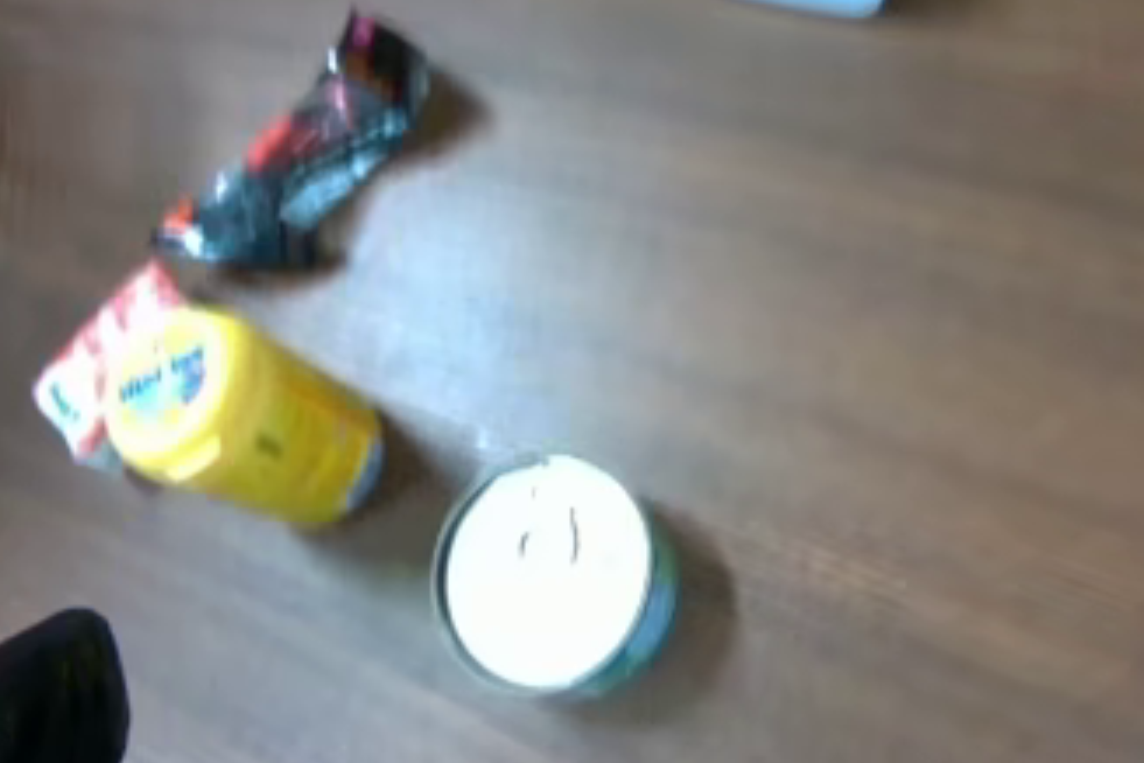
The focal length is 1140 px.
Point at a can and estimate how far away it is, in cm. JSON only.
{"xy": [554, 565], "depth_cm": 35.9}
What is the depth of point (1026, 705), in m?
0.333
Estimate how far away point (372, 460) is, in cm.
41.8
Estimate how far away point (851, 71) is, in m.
0.445
